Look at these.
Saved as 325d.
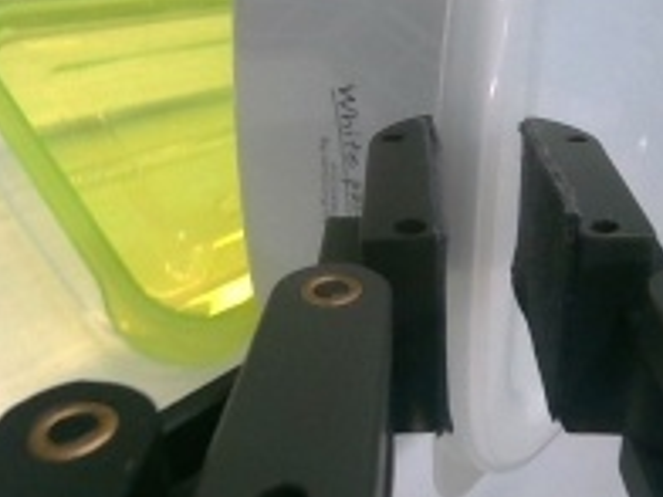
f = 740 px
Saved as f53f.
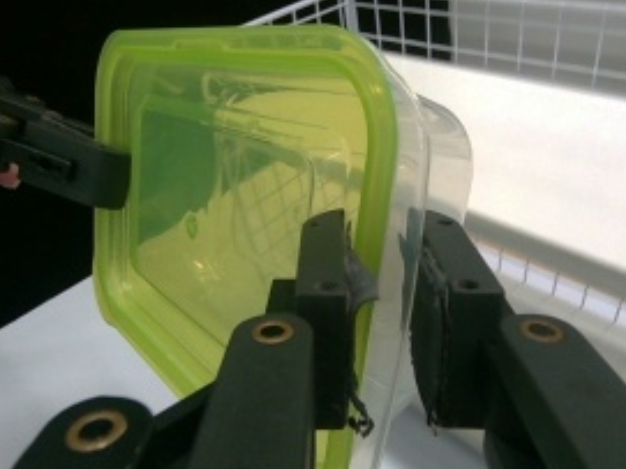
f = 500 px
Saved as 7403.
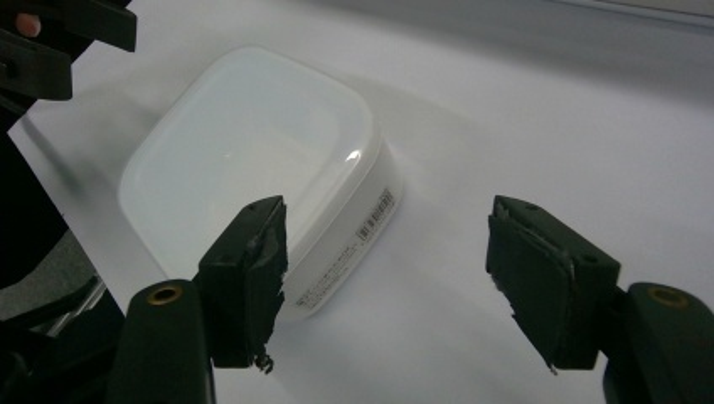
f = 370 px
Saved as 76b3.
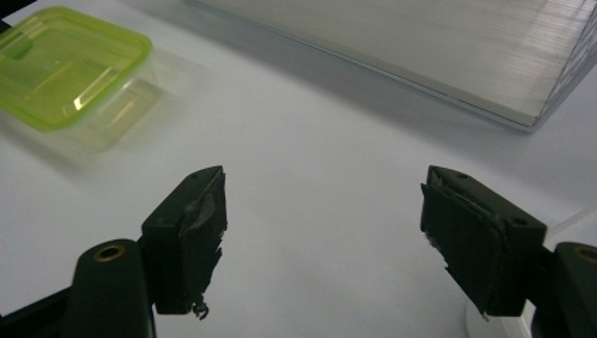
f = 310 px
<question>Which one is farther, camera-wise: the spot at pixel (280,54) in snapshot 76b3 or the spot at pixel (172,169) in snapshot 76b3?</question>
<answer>It's the spot at pixel (280,54) in snapshot 76b3.</answer>
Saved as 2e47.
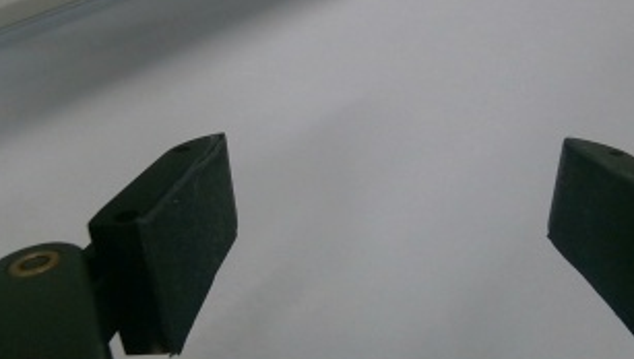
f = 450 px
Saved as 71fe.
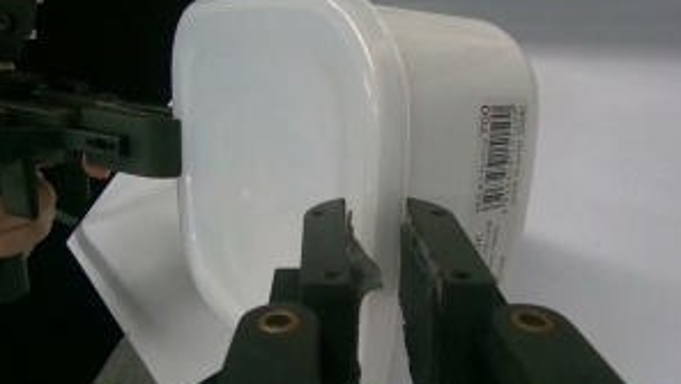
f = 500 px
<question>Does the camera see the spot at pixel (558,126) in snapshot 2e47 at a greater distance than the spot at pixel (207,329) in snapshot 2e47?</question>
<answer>yes</answer>
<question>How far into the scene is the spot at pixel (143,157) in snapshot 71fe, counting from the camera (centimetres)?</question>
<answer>Maybe 19.4 centimetres.</answer>
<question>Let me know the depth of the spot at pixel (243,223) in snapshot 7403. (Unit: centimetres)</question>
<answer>I'd say 8.6 centimetres.</answer>
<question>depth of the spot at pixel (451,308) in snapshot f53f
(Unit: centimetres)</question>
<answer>Roughly 7.4 centimetres from the viewpoint.</answer>
